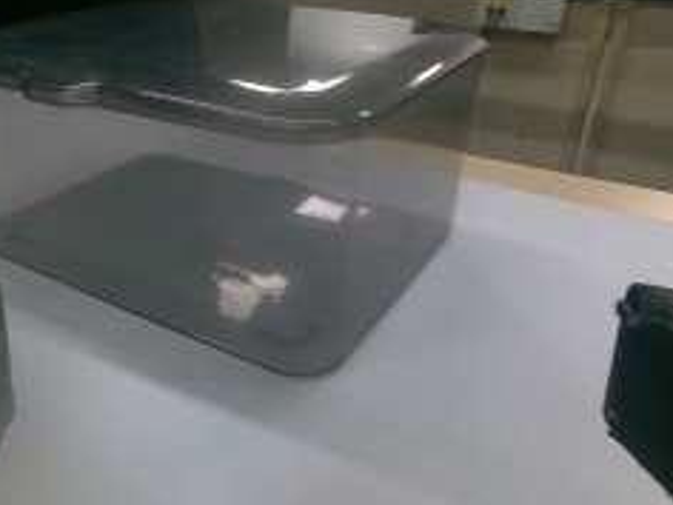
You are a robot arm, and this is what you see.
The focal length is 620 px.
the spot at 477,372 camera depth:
10 inches
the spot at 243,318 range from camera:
9 inches
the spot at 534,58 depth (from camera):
55 inches
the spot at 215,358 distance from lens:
10 inches
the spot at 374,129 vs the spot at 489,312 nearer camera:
The spot at 374,129
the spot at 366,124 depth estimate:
8 inches
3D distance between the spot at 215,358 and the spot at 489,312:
5 inches
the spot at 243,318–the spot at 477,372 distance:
4 inches
